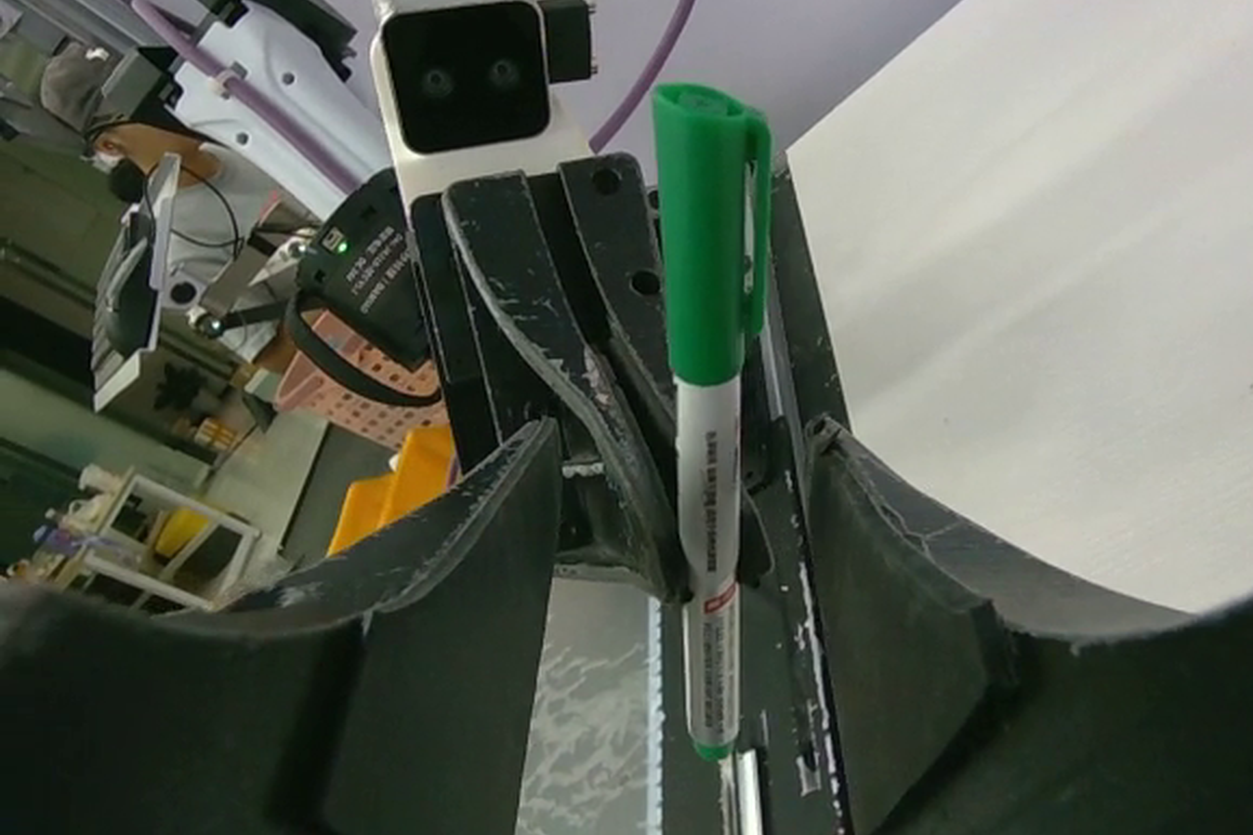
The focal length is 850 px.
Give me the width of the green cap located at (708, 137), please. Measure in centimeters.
About 1.4 centimeters, judging by the image.
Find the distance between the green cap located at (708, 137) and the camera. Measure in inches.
About 4.0 inches.
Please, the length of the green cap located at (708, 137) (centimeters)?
About 4.1 centimeters, I think.
